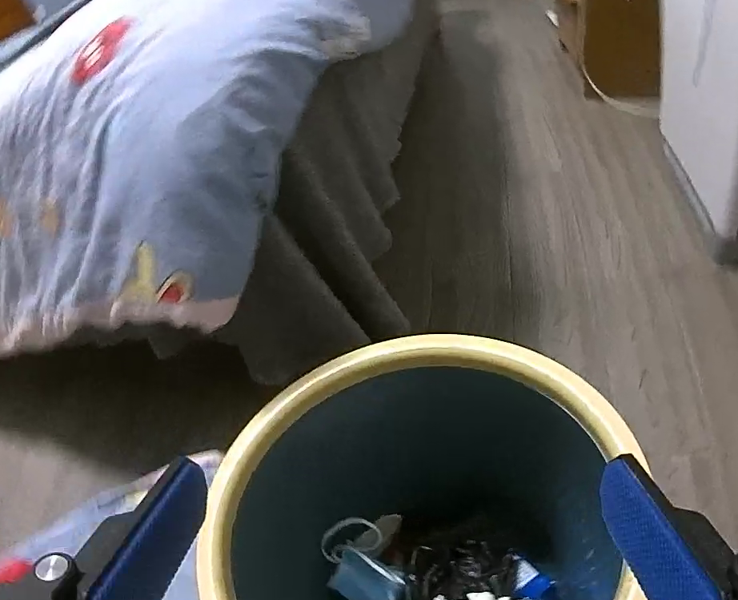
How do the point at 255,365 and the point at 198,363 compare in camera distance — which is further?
the point at 198,363

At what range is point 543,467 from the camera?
33.3 centimetres

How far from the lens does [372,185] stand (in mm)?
632

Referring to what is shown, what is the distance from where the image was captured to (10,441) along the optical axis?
0.75m

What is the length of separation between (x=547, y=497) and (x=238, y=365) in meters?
0.51

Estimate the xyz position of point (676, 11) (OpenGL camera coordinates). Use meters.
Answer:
(0.503, 0.500, -0.605)

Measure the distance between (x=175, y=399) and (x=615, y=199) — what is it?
0.82 metres

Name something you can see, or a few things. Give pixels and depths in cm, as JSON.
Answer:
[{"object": "trash bin", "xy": [250, 526], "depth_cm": 29.1}]

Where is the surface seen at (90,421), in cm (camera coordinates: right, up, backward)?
(-48.3, -20.0, -73.4)

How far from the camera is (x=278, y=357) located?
509 millimetres

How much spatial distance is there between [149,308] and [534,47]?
1.63 meters

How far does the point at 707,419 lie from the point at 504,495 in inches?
11.77

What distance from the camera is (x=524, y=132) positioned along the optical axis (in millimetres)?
1041

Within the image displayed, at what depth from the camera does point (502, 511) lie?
410 millimetres

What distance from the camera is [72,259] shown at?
1.363 feet

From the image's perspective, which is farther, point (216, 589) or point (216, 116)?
point (216, 116)

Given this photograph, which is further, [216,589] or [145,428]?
[145,428]

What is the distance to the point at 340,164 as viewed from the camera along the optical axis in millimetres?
517
